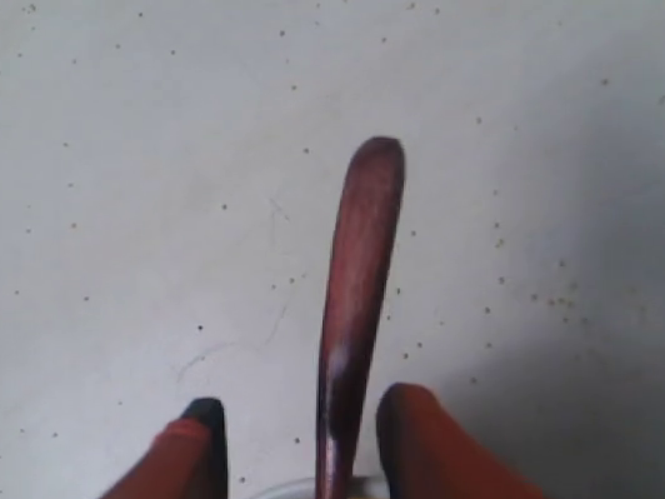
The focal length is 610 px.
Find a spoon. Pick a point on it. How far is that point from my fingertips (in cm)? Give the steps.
Where the fingertips would meet: pixel (308, 447), depth ≈ 12.0 cm
Spoon: pixel (375, 171), depth ≈ 13.7 cm
Forward = object depth − fingertip depth = 13.7 − 12.0 = 1.7 cm
Right of the fingertips ≈ 1.5 cm
Down from the fingertips ≈ -5.7 cm
Straight-line distance = √(forward² + right² + down²) = √(1.7² + 1.5² + (-5.7)²) = 6.1 cm
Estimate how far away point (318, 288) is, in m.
0.205
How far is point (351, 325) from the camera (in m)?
0.136
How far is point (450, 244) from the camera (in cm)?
18.8
